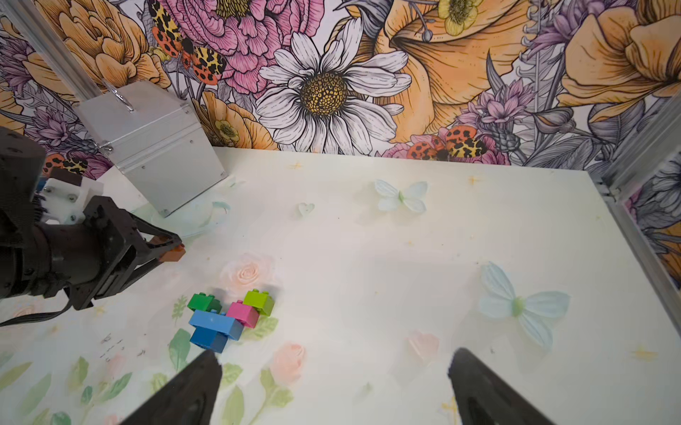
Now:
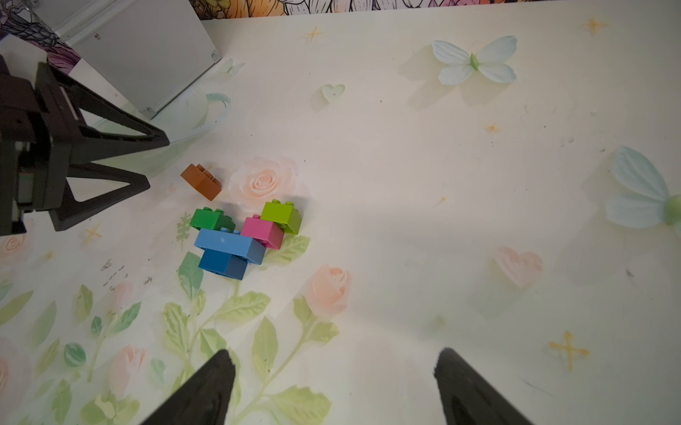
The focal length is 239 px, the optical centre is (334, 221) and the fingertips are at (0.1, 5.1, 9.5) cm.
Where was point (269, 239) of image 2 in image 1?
[247, 320]
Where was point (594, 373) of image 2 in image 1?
out of view
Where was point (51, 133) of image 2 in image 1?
[136, 249]
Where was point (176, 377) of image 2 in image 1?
out of view
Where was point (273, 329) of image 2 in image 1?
[242, 395]
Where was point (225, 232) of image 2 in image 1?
[214, 313]
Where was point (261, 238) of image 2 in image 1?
[242, 319]
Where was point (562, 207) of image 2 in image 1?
[451, 301]
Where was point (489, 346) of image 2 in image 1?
[401, 409]
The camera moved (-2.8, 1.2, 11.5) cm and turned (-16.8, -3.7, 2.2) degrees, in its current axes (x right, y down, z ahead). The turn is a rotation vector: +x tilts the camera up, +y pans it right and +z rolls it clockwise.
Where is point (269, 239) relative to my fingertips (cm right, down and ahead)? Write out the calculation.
Match in image 1: (247, 320)
Lens distortion: small
Corrected for the turn = (247, 320) rotated by (16.8, 3.7, -2.2) degrees = (272, 246)
Shift in y = 246 - 239 = 7 px, too small to triangulate
Depth by eye ≈ 24.3 cm
Right of the camera = (x - centre x) * depth / focal length = (269 - 334) * 24.3 / 239 = -6.6 cm
Down from the camera = (y - centre y) * depth / focal length = (239 - 221) * 24.3 / 239 = 1.8 cm
Offset = (right, down, depth) - fingertips = (-6.6, 1.8, 24.3) - (0.1, 5.1, 9.5) = (-6.7, -3.3, 14.8) cm
Would the fingertips close on that exact spot? no
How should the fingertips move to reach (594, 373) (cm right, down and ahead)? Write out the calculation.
Match in image 1: out of view, so can't triangulate
Depth by eye ≈ 18.2 cm
Right of the camera ≈ 20.0 cm
Down from the camera ≈ 10.8 cm
Offset = (right, down, depth) - fingertips = (20.0, 10.8, 18.2) - (0.1, 5.1, 9.5) = (19.9, 5.7, 8.7) cm
Would the fingertips close on that exact spot? no
